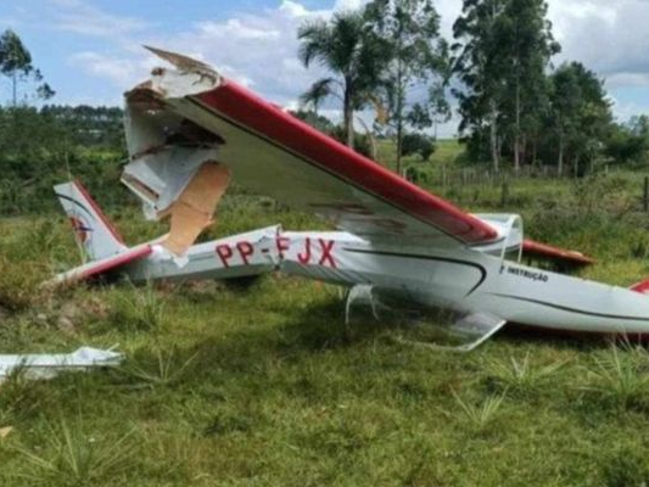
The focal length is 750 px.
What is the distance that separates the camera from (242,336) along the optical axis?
258 inches

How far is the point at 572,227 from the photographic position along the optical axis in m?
12.8

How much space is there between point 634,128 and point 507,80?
32.1 m

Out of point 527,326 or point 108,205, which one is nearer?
point 527,326

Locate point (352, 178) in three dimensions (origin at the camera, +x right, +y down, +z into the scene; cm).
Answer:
(19, -43, 500)

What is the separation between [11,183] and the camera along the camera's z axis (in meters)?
29.8

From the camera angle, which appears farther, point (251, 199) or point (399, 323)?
point (251, 199)

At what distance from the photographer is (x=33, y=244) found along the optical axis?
1053cm

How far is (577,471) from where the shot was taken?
3498 millimetres

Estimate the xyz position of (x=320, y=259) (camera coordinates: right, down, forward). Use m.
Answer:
(-0.03, 0.15, 7.05)

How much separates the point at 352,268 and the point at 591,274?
3.84 m

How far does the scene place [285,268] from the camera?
7.35 meters

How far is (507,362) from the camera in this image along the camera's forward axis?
557 cm

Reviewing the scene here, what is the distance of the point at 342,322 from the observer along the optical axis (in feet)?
22.9

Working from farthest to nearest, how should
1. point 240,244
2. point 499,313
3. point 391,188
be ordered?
point 240,244
point 499,313
point 391,188

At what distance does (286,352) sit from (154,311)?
175 centimetres

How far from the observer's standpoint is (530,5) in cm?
3211

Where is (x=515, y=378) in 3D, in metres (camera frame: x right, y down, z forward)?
(1.23, 0.87, 4.84)

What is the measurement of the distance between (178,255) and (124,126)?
0.87m

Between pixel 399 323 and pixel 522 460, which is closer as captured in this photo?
pixel 522 460

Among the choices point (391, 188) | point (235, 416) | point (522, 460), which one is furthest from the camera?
point (391, 188)

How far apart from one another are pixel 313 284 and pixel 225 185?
14.8 ft

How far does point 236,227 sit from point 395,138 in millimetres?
17269
